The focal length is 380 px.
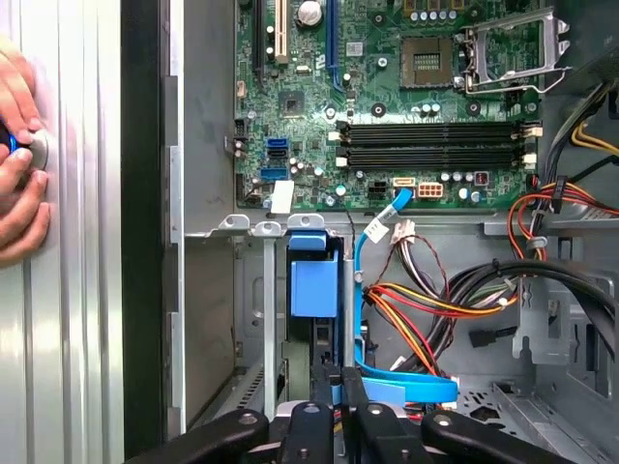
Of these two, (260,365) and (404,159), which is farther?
(260,365)

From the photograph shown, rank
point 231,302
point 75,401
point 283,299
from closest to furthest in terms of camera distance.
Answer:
point 283,299 → point 231,302 → point 75,401

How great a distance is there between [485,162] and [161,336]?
0.262 metres

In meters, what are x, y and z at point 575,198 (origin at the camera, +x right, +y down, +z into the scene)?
(0.182, -0.026, 0.259)

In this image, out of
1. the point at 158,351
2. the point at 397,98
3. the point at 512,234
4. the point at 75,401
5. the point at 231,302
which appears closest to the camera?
the point at 158,351

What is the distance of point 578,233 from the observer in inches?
9.67

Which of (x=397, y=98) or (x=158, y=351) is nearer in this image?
(x=158, y=351)

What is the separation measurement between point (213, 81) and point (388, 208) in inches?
6.22

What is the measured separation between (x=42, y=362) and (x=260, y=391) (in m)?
0.245

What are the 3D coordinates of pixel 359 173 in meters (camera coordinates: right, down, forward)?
(0.039, -0.050, 0.303)

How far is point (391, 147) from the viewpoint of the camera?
309 millimetres

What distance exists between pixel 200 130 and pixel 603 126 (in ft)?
1.022

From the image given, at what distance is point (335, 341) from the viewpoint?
0.185 meters

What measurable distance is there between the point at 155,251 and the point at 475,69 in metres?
0.274

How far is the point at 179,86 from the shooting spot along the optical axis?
17.3 centimetres

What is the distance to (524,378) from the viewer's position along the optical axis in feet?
1.036

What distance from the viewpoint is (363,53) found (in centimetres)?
31.2

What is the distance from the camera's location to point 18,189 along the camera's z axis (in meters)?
0.344

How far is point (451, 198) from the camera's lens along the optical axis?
307 mm

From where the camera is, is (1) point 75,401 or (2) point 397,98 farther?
(1) point 75,401

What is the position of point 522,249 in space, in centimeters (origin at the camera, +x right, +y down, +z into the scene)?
(16.6, 1.0, 29.5)

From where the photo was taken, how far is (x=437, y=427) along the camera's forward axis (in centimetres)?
10.2

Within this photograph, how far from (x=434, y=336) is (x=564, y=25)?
9.40 inches
